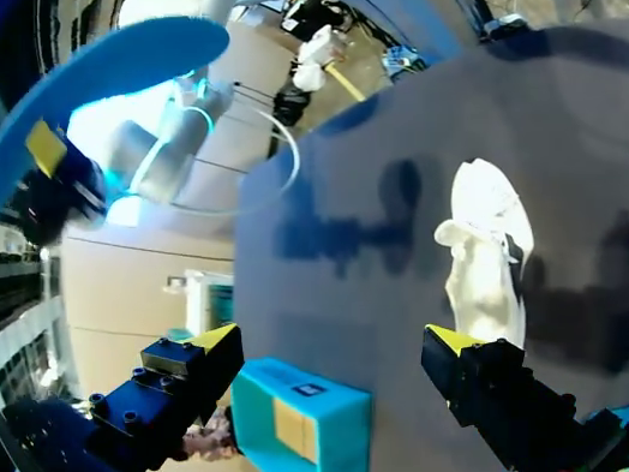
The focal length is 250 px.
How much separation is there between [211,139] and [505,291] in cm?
231.6

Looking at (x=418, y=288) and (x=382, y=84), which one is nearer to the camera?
(x=418, y=288)

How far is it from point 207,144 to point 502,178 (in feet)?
7.333

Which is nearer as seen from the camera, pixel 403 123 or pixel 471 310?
pixel 471 310

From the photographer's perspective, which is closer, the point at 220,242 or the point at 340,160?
the point at 340,160

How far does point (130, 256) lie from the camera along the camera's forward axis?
1.673 meters

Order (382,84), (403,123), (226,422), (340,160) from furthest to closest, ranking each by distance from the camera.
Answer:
1. (382,84)
2. (226,422)
3. (340,160)
4. (403,123)

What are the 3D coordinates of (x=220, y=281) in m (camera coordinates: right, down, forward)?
(-0.697, 0.335, 1.765)

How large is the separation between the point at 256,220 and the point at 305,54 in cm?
201.4

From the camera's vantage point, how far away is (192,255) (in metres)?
2.024

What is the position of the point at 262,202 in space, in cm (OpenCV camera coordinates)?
(-17.9, -11.4, 84.9)

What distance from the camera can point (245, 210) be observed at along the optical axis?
3.148 feet

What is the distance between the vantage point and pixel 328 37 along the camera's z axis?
5.791 feet

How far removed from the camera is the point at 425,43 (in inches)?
23.39

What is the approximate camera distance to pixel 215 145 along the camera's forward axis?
2049 mm

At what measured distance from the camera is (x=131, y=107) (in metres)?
1.068

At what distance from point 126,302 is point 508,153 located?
242.1 centimetres

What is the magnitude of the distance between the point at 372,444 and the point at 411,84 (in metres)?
0.759

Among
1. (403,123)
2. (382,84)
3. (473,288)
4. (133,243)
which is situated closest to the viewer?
(473,288)

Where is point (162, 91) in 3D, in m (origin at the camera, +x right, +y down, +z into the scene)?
(-0.937, -0.856, 1.151)

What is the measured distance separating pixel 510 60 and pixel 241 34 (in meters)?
2.782

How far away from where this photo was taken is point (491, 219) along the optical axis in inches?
9.49

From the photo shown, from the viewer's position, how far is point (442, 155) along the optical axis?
0.377m
